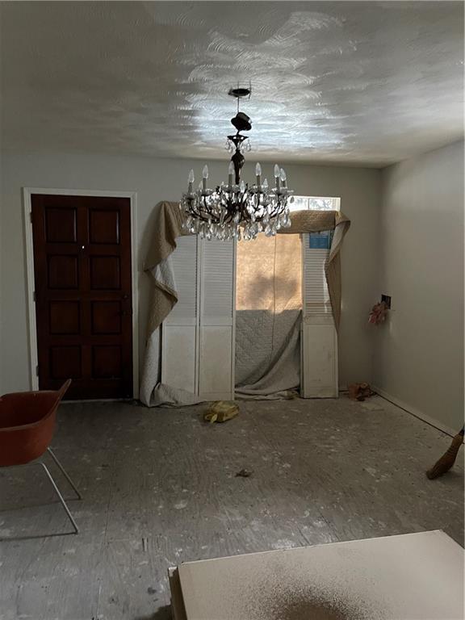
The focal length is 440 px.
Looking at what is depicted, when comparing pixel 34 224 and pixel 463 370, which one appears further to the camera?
pixel 34 224

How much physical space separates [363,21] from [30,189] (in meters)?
3.46

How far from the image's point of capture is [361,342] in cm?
505

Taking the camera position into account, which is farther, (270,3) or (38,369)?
(38,369)

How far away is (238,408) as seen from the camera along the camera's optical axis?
14.5 ft

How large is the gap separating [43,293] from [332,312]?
9.77 ft

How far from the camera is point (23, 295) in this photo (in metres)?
4.33

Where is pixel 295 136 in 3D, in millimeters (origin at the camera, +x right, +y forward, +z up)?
(503, 3574, 1392)

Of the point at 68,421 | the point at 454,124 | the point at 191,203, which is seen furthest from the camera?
the point at 68,421

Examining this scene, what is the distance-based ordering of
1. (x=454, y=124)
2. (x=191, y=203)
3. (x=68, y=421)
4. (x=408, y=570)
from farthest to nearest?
1. (x=68, y=421)
2. (x=454, y=124)
3. (x=191, y=203)
4. (x=408, y=570)

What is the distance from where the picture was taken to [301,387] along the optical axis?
484cm

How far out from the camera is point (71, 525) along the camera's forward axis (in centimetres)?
251

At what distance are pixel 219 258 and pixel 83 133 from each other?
1728 mm

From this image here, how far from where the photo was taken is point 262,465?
3258 millimetres

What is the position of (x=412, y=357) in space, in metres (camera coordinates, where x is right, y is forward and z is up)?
(1.76, 4.33, -0.46)

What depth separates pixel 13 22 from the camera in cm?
184

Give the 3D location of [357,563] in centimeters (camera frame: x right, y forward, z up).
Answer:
(48, 171, -97)

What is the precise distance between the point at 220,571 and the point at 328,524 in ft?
3.58

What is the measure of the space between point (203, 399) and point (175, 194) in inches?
83.3

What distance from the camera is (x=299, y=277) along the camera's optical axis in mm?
4871

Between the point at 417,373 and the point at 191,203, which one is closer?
the point at 191,203

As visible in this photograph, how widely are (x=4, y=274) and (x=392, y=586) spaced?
4.08 m

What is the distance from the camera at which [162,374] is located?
4.53 meters
